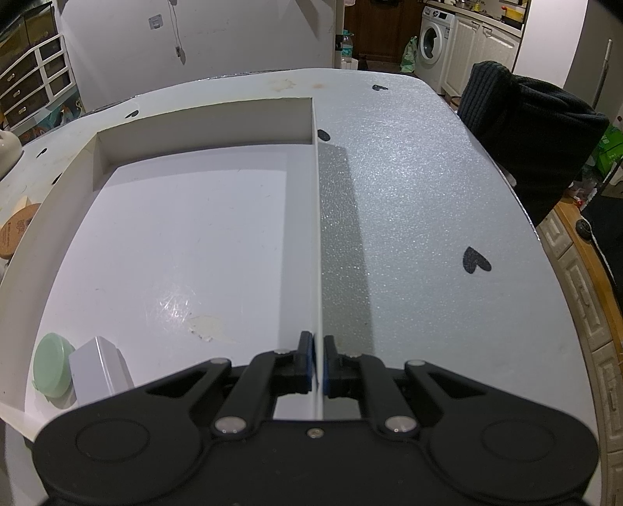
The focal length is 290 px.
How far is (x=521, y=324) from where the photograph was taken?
0.580 feet

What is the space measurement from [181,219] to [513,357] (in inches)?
11.20

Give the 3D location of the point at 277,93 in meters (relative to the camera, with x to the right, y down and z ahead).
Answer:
(-0.061, -0.264, 0.372)

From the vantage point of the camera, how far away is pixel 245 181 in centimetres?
25.3

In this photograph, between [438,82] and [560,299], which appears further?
[438,82]

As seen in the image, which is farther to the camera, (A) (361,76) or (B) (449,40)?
(B) (449,40)

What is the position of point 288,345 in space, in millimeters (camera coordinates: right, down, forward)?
(-18, 45, 171)

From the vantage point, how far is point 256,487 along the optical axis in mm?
38

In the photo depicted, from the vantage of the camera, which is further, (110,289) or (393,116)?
(393,116)

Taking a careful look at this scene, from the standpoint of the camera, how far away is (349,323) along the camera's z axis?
0.180 metres

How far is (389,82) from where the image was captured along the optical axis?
1.345 ft

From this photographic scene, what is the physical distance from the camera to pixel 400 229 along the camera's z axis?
224 millimetres

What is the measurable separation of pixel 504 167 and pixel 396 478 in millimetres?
527

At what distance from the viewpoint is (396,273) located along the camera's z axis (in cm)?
20.1

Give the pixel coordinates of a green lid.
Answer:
(53, 369)

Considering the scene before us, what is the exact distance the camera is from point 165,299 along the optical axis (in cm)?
18.6

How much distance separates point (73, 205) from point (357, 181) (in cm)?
30.7

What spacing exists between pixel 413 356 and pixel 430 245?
0.301 feet
